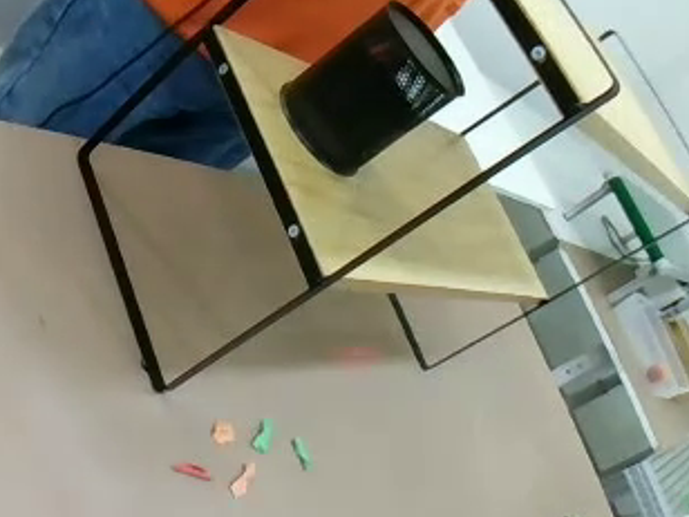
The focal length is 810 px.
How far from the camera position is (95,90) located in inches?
29.19

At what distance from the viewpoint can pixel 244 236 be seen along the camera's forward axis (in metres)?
0.80

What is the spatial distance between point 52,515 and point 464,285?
37.1cm

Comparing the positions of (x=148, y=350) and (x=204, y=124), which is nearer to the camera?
(x=148, y=350)

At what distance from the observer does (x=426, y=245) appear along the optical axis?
649 millimetres

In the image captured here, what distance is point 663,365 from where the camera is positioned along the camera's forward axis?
2.48 m

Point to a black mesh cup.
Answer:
(374, 88)

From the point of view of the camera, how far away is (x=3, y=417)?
0.46 m

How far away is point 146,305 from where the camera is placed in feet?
2.04

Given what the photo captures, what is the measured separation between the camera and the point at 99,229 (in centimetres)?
63.6

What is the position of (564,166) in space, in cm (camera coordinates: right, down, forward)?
(83.1, -35.5, 296.6)

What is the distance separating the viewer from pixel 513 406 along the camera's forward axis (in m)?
1.12

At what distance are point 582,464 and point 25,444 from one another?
0.99 meters

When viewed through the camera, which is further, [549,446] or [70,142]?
[549,446]

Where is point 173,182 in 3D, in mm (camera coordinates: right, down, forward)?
(-161, -74, 752)

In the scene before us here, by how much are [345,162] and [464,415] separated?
19.27 inches

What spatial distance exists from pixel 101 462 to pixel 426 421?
45.8 centimetres

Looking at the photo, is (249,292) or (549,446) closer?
(249,292)
